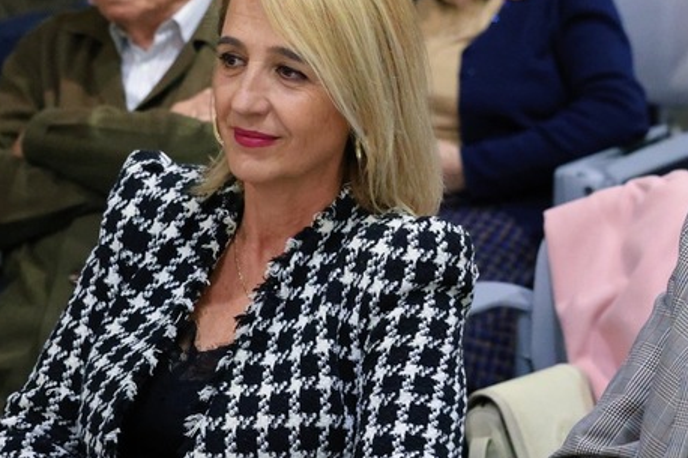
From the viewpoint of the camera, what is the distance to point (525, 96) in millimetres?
3352

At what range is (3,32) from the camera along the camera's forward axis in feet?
12.3

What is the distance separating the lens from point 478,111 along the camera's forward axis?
3372 millimetres

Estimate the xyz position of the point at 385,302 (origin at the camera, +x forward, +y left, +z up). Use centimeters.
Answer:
(200, -4, -8)

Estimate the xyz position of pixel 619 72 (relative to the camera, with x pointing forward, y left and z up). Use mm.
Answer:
(3338, -490, 278)

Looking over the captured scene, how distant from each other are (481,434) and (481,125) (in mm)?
1090

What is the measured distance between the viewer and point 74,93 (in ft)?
10.1

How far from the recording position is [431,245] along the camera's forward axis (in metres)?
2.02

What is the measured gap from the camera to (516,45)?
338cm

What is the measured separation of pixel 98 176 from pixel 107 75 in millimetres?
250

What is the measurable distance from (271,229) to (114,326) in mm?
210

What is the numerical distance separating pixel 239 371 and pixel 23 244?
109 centimetres

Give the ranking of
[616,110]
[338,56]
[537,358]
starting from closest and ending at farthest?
[338,56] < [537,358] < [616,110]

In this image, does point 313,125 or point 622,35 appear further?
point 622,35

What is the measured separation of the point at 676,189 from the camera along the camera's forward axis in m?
2.70

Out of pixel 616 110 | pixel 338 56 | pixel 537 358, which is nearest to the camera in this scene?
pixel 338 56

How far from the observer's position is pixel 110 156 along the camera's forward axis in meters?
2.89

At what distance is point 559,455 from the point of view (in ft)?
6.65

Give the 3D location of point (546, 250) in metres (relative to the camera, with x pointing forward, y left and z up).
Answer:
(2.71, -0.29, -0.03)

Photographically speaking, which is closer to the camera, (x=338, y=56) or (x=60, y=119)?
(x=338, y=56)

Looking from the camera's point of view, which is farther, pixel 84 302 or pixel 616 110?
pixel 616 110

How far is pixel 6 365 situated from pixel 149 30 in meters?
0.61

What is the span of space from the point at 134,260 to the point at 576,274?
0.72 m
